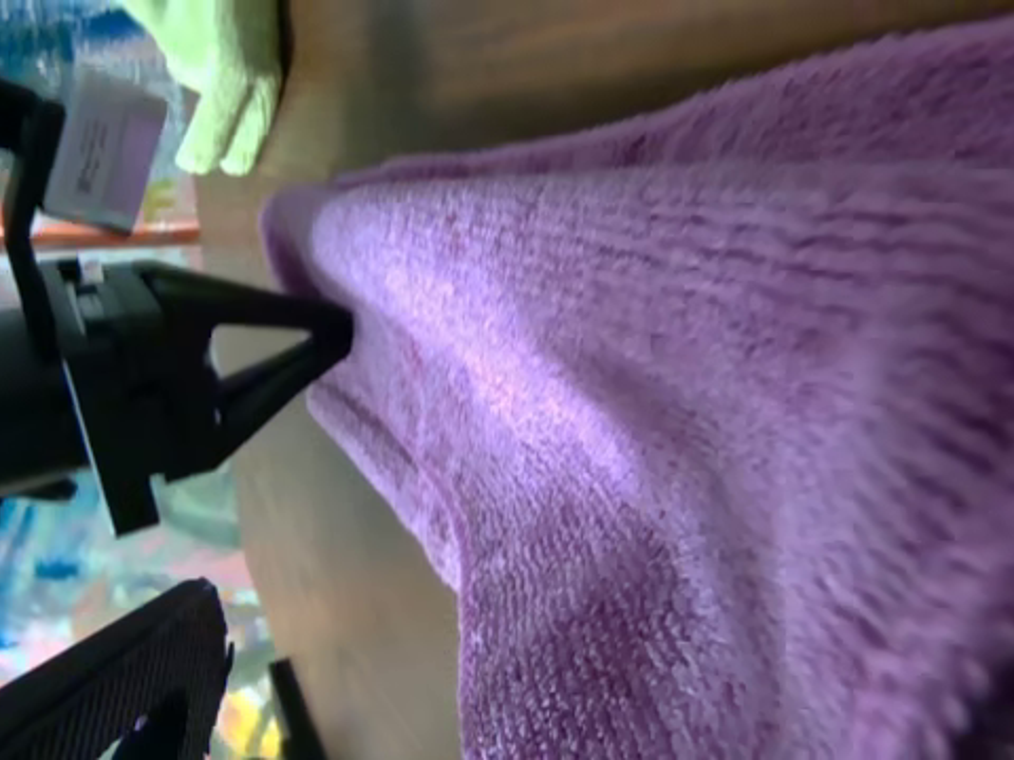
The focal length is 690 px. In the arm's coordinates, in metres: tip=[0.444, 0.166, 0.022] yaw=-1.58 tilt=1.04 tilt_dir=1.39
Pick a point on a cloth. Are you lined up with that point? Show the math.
Cloth: at (753, 402)
Spot straight below the gripper: (680, 565)
Error right in the picture: about 0.012 m
Error up in the picture: about 0.031 m
Picture right, in the arm's axes = (cos(yaw), sin(yaw)) = (cos(-1.58), sin(-1.58)) = (-0.009, -1.000)
Picture up, in the arm's axes = (-sin(yaw), cos(yaw)) = (1.000, -0.009)
Move = error right * picture right + error up * picture up = 0.012 * (-0.009, -1.000) + 0.031 * (1.000, -0.009) = (0.031, -0.012) m
Target = tip + move = (0.444, 0.166) + (0.031, -0.012) = (0.475, 0.154) m
Distance to move = sqrt(0.031^2 + (-0.012)^2) = 0.033 m
Lined up (within 0.02 m)? 0.033 >= 0.02, so no
